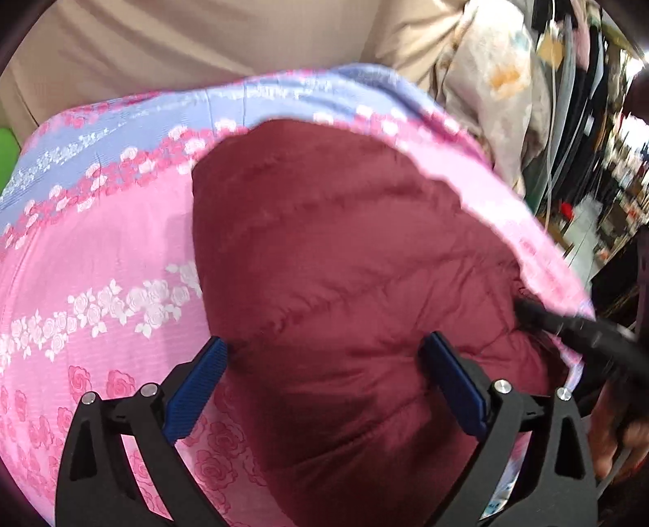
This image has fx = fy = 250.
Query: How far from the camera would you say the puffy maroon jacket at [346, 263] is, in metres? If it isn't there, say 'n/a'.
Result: 0.116 m
